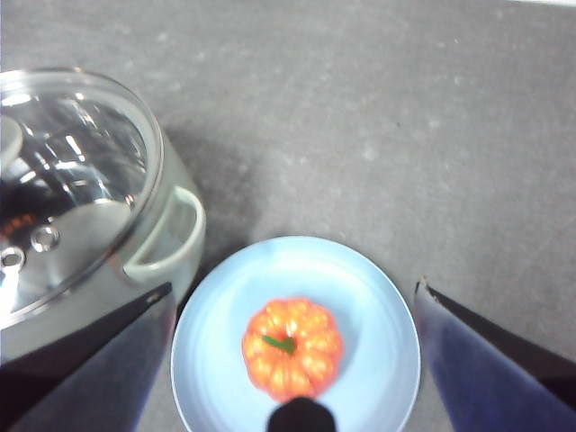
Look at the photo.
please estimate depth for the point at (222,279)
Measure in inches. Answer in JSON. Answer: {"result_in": 14.7}
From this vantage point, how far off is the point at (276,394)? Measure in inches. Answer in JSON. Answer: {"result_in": 11.6}
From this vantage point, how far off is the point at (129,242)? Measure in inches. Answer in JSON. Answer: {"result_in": 10.4}
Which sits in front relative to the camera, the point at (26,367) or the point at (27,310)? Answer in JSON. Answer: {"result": "point at (26,367)"}
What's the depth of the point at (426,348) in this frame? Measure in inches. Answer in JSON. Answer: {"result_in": 4.7}
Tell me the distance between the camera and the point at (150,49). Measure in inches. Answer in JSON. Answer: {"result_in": 23.1}
